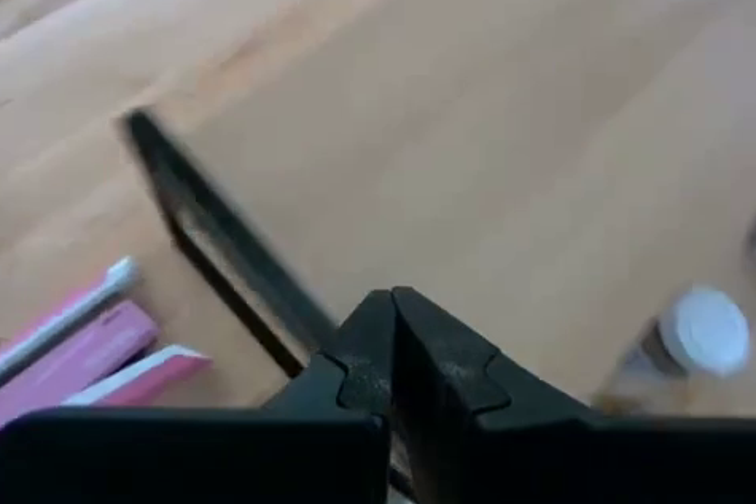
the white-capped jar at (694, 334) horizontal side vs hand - Right
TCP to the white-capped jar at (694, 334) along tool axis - 5.6 inches
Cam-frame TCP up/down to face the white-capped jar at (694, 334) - Down
